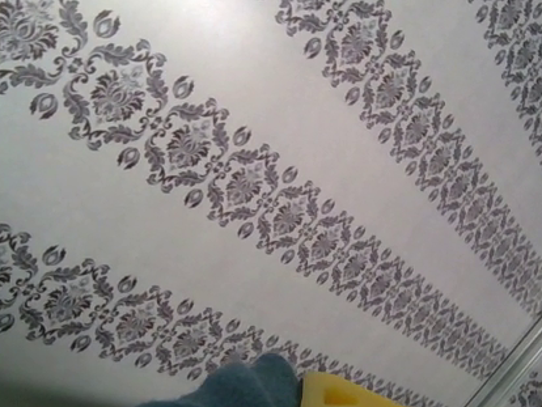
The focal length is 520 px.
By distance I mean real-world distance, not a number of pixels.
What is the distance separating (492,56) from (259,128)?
254mm

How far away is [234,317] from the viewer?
453mm

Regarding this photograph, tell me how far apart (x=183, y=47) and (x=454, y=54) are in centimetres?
25.5

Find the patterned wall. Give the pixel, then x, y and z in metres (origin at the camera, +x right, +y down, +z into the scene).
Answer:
[204,89], at (-0.042, -0.073, 0.334)

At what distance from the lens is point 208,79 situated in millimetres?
332

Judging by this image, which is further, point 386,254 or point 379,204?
point 386,254

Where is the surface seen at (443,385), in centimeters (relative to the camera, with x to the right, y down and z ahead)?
(26.5, 28.0, 77.8)

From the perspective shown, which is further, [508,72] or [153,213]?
[508,72]

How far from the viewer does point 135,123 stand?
319 mm

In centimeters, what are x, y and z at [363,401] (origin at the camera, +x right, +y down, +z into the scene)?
(1.4, 3.0, 7.8)

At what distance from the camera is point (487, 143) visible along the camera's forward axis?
1.760 ft

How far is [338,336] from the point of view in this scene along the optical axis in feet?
1.831

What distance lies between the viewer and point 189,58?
0.318 meters

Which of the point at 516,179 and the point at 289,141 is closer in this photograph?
the point at 289,141

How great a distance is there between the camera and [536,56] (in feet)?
1.681

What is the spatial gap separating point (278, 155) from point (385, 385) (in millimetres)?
424

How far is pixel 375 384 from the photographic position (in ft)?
2.157

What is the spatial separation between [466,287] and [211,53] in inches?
19.49
